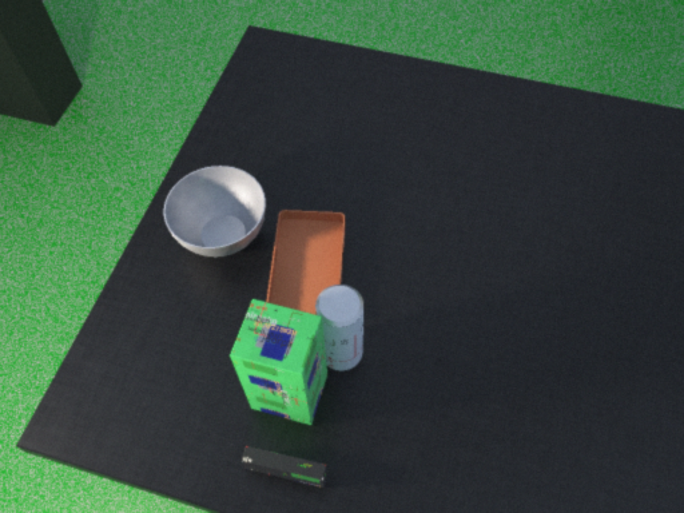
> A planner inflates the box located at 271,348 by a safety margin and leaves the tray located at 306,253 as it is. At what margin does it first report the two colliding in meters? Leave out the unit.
0.046
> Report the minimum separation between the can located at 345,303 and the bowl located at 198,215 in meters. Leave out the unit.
0.153
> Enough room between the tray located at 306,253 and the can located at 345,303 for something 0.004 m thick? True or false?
True
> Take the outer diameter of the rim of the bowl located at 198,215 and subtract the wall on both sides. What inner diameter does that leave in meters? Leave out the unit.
0.131
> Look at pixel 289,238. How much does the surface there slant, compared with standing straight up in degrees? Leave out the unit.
90
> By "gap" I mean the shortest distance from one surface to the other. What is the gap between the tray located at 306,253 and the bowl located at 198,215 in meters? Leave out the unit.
0.024
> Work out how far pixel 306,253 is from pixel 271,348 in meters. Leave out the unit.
0.267
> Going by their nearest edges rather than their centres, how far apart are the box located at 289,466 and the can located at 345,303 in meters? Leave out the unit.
0.122
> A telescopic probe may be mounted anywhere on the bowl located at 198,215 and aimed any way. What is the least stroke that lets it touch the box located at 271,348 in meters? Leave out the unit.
0.137
